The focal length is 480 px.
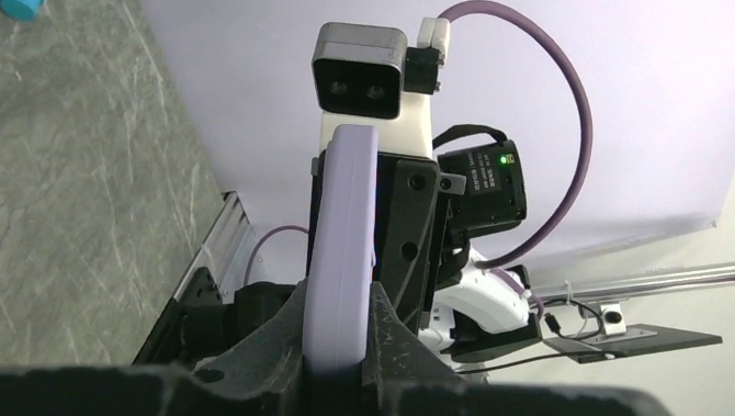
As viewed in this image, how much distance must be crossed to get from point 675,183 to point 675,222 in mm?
95

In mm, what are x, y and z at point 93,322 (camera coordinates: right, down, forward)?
(-259, 108, 438)

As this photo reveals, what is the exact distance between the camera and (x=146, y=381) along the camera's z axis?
3.5cm

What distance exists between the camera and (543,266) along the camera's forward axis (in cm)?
93.9

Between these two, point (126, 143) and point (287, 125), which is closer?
point (126, 143)

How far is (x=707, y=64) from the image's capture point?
729 mm

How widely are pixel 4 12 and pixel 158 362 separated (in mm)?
361

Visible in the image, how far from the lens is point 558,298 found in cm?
84.5

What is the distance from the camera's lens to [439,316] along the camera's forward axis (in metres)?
0.55

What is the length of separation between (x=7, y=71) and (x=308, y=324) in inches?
17.39

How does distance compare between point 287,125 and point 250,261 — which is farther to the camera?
point 250,261

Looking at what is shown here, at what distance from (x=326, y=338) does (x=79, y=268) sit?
0.43 meters

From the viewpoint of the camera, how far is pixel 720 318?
1089 millimetres

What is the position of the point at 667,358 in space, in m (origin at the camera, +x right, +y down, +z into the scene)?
(0.760, 0.381, 1.174)

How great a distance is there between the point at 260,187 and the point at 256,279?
163 mm

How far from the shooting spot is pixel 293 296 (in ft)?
0.40

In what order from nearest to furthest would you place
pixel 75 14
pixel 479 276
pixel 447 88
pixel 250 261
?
pixel 479 276 → pixel 75 14 → pixel 447 88 → pixel 250 261

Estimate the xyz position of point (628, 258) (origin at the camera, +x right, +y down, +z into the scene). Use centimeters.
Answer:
(52.5, 10.2, 94.7)

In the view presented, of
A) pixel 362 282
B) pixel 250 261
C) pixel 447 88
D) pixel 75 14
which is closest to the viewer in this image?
pixel 362 282

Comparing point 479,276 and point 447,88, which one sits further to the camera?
point 447,88

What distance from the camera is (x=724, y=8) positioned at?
2.247ft

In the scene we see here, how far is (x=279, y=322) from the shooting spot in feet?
0.34

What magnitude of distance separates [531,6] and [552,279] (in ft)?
1.76
